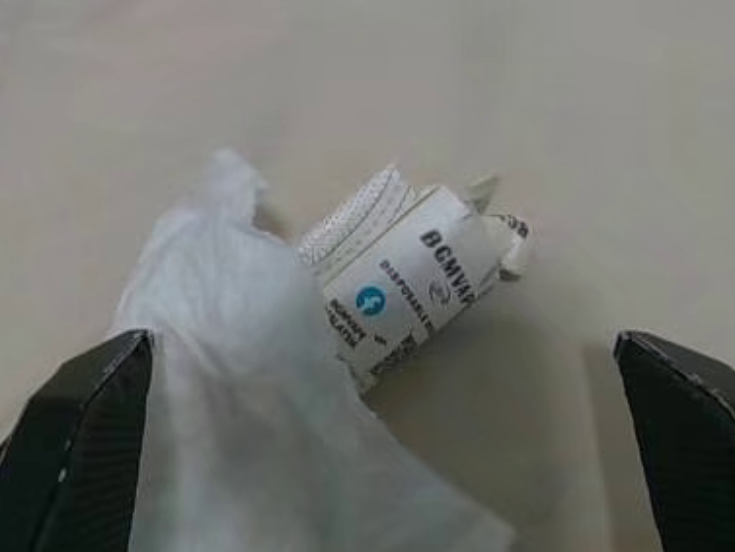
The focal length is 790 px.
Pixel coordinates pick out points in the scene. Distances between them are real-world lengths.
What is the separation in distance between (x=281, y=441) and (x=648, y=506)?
0.05 meters

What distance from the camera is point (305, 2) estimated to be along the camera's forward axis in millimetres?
169

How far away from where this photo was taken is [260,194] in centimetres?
14.8

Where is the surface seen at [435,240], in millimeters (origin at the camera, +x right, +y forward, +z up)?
(10, 112, 5)

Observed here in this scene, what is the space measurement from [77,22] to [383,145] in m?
0.09

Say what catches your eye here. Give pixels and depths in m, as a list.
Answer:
- crumpled white tissue (285, 476): 0.106 m
- small printed wrapper (425, 279): 0.114 m

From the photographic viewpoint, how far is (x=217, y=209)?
0.12 metres

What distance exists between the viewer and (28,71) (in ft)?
0.58

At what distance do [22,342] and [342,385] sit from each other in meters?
0.07

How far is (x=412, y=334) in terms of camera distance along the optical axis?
0.393 feet

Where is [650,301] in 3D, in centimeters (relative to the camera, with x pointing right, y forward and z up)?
(4.5, 12.9, -0.4)

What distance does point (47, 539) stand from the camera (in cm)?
6.9

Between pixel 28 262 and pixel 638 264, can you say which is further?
pixel 28 262

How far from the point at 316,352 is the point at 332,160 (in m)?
0.05

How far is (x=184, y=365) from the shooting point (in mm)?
112

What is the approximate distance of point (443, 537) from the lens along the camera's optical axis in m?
0.10

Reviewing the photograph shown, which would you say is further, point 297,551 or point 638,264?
point 638,264

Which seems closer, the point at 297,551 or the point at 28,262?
the point at 297,551
